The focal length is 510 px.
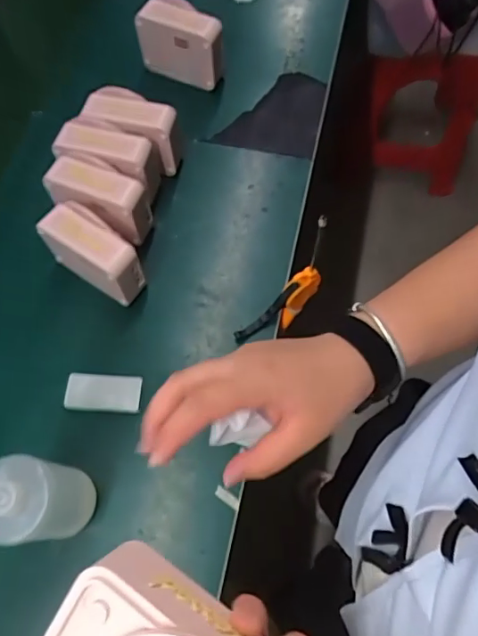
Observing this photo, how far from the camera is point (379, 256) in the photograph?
1725mm

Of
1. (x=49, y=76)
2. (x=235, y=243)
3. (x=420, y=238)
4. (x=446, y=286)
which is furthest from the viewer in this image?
(x=420, y=238)

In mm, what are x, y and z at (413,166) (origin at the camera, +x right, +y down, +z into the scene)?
(516, -450, 1498)

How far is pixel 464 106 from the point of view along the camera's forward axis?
1.314 metres

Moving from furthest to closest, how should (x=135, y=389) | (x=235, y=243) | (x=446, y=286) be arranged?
(x=235, y=243)
(x=135, y=389)
(x=446, y=286)

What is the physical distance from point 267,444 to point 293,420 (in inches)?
0.91

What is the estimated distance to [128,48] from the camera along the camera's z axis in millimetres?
1021

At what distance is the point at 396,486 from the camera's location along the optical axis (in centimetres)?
33.7

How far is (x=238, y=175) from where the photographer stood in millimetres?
747

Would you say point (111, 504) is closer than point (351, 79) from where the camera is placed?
Yes

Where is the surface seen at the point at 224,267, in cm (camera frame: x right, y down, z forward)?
(-2.0, -6.9, 69.2)

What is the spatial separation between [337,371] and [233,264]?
0.393 meters

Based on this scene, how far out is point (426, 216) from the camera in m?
1.640

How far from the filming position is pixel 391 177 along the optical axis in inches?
59.48

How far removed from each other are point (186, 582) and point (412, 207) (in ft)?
5.053

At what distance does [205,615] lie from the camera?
264mm

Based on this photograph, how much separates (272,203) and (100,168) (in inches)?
9.37

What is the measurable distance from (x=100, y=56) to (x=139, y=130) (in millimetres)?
493

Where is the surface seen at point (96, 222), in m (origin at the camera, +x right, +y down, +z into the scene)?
(-0.171, -0.116, 0.614)

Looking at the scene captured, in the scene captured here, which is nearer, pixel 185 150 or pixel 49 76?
pixel 185 150

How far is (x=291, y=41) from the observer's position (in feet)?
2.735

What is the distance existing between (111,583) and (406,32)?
3.596 feet

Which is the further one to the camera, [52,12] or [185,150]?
[52,12]
